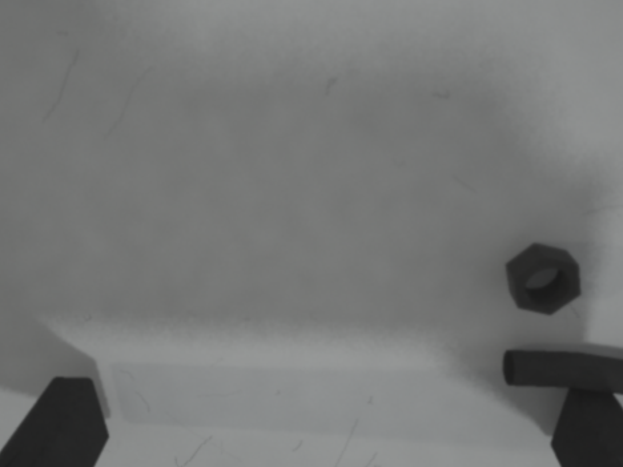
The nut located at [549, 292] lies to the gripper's right.
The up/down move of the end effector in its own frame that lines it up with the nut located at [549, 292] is 3 centimeters up.
